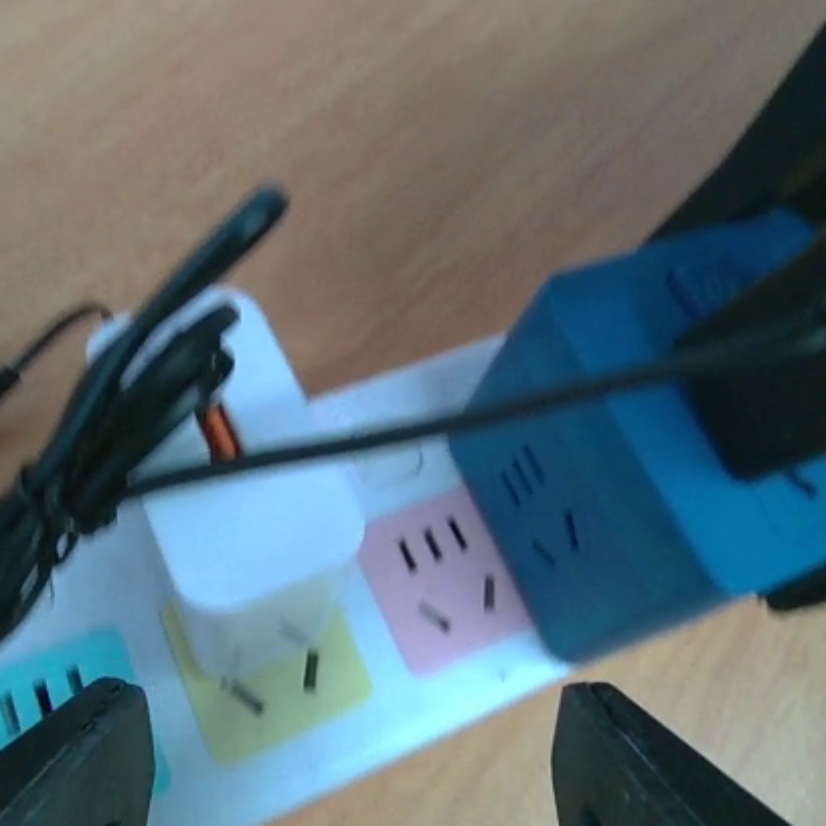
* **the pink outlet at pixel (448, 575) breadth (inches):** 1.1
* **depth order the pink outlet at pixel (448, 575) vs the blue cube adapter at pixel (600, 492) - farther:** pink outlet
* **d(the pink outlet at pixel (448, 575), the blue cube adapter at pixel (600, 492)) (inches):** 2.0
